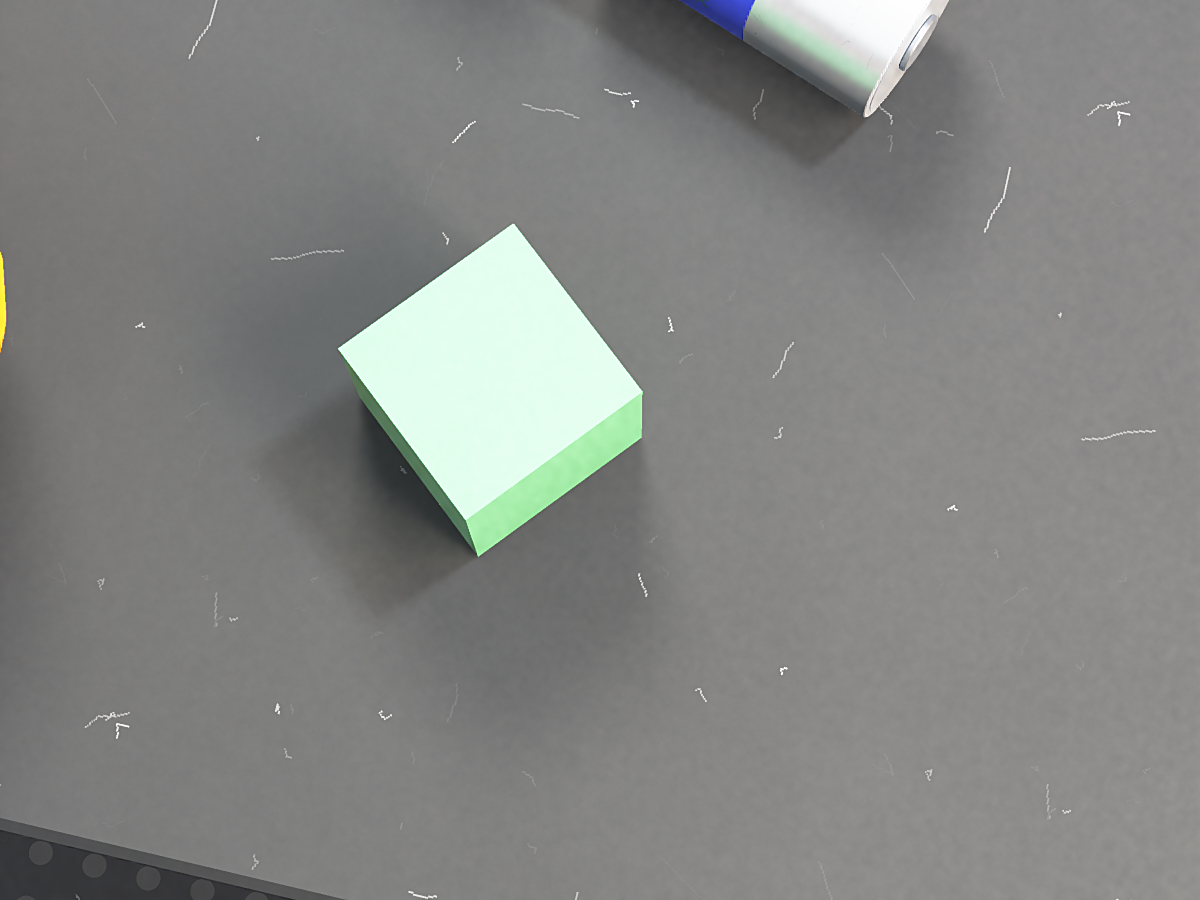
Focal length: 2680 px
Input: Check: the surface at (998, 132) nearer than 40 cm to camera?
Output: no
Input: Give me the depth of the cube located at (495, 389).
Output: 45 cm
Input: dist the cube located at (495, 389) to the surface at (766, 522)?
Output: 6 cm
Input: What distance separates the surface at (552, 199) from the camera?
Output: 50 cm
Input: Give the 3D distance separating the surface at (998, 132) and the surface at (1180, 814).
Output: 13 cm
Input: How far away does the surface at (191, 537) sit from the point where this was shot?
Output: 49 cm
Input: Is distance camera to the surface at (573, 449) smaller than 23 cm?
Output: no
